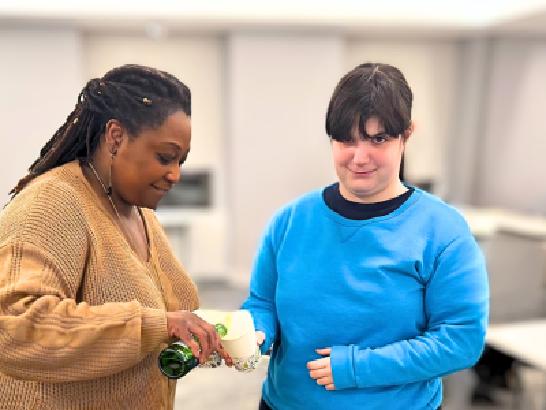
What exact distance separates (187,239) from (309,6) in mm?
2525

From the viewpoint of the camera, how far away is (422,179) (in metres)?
5.79

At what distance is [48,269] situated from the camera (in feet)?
2.62

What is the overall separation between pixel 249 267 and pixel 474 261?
170 inches

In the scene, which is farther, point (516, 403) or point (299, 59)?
point (299, 59)

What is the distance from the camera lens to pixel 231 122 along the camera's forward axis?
4905mm

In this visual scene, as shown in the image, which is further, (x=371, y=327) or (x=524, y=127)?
(x=524, y=127)

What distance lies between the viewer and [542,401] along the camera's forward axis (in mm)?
3026

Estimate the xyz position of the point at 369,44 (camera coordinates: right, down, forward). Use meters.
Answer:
(0.99, -1.67, 5.35)

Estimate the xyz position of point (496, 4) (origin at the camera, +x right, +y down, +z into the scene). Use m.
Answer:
(1.98, -1.78, 4.68)

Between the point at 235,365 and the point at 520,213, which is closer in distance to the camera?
the point at 235,365

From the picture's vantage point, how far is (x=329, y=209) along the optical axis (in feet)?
3.56

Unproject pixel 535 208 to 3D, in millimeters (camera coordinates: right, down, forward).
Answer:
(2888, 38, 5834)

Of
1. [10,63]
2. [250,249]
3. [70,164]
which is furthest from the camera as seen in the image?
[250,249]

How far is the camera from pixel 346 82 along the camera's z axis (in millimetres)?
997

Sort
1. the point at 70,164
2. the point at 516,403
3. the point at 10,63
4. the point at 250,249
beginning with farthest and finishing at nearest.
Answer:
the point at 250,249 > the point at 10,63 > the point at 516,403 > the point at 70,164

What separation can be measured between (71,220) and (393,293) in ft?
2.05

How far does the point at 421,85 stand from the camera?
221 inches

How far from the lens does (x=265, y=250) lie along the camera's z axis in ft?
3.81

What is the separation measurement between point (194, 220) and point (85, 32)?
2112mm

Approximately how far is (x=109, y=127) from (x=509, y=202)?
18.6ft

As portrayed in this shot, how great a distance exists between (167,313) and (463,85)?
17.9ft

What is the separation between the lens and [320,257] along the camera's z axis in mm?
1061
